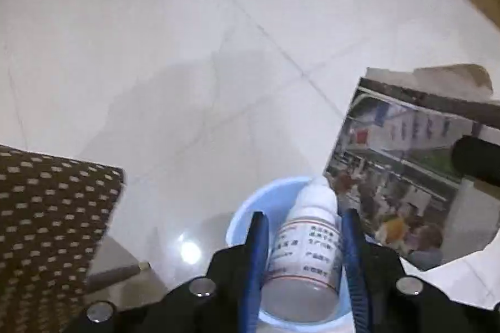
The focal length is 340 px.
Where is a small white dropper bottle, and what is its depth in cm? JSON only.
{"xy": [304, 269], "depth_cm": 9.7}
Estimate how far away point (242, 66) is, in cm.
91.5
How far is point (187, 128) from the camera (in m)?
0.819
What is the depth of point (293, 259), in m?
0.100
